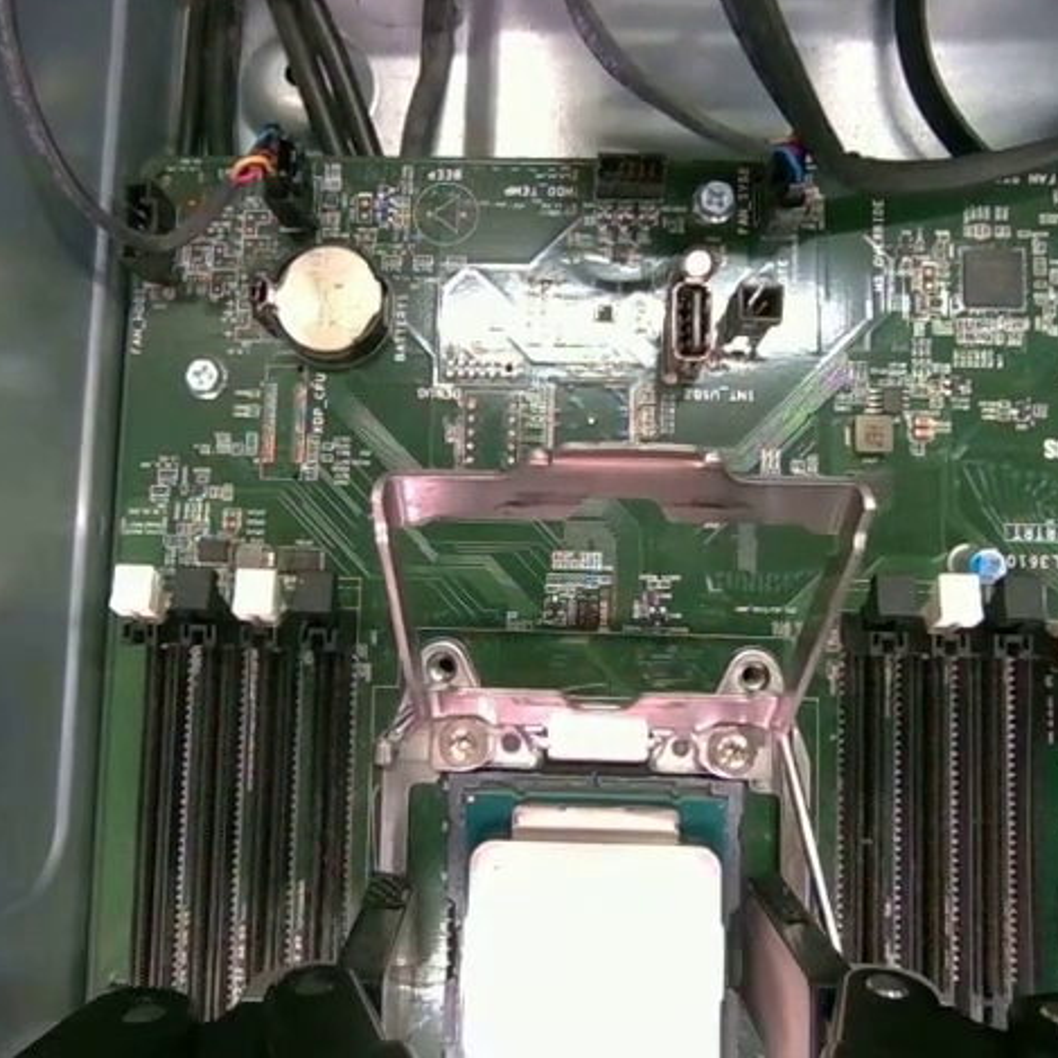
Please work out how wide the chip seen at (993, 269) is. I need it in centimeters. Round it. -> 1
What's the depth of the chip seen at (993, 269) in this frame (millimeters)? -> 164
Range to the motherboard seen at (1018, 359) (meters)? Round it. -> 0.16
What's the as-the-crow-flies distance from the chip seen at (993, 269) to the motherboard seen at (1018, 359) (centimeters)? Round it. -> 2
